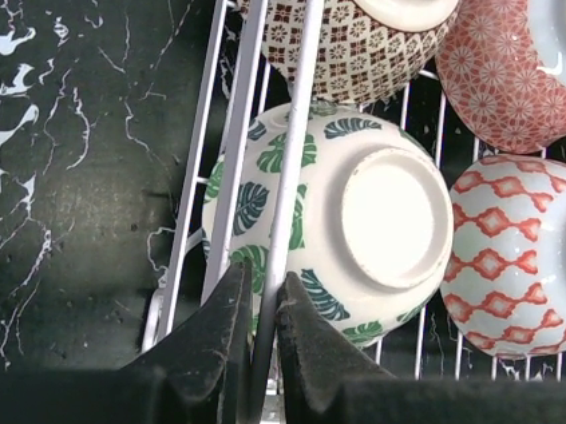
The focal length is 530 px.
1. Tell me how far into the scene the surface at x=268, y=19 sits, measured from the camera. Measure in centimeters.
22.4
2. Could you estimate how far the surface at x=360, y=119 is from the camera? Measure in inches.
8.5
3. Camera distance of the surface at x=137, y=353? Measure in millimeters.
257
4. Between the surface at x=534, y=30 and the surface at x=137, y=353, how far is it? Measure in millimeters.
249
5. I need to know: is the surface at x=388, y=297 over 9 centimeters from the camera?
Yep
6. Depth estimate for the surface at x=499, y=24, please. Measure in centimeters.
25.6
